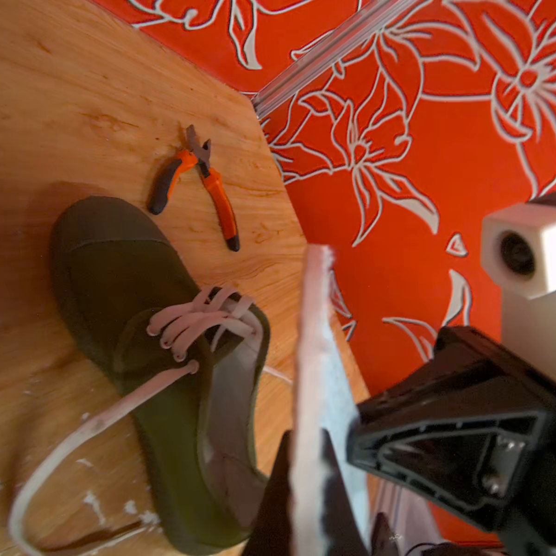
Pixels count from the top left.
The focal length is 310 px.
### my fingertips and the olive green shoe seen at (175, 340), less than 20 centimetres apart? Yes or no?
yes

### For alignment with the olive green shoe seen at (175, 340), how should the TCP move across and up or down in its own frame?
left 8.3 centimetres; down 4.1 centimetres

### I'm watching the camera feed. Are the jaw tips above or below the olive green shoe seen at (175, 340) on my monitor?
below

